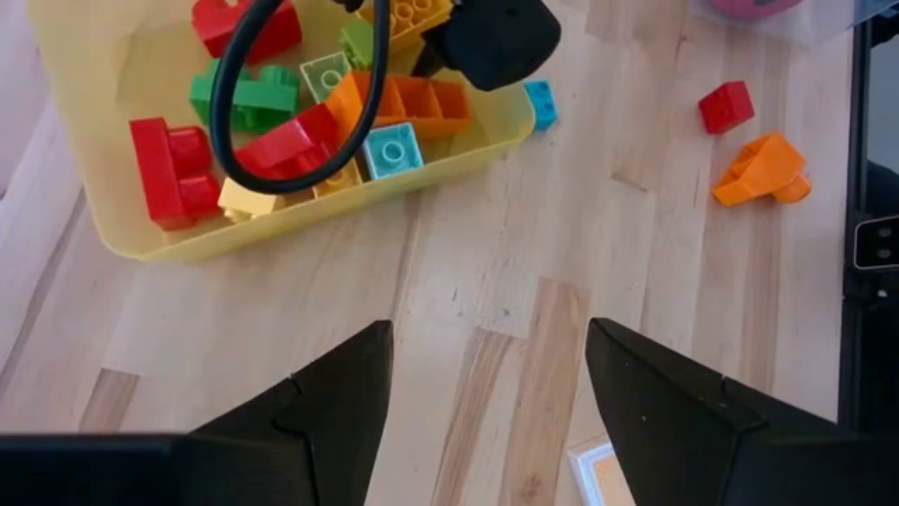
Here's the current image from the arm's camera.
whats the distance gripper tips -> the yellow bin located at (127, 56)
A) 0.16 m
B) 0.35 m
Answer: B)
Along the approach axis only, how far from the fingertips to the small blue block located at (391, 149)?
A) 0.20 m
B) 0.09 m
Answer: A)
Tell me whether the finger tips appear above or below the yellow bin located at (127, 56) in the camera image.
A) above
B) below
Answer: B)
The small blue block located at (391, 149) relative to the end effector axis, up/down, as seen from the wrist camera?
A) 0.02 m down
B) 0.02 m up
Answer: B)
